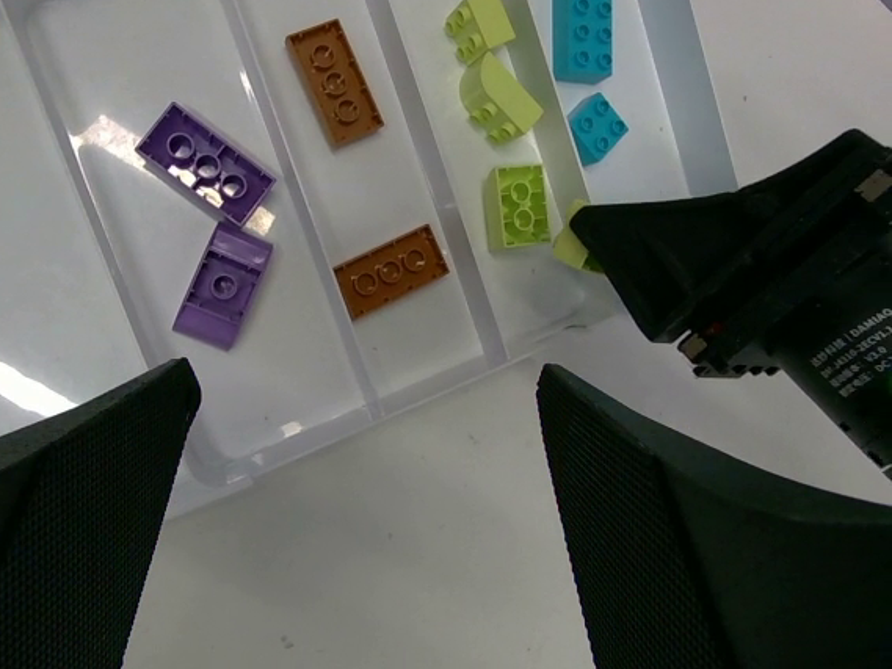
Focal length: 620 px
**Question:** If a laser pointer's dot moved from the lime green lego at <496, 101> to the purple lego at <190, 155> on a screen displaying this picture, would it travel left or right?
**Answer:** Left.

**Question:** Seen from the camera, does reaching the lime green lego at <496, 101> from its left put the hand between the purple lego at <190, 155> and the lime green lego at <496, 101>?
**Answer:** Yes.

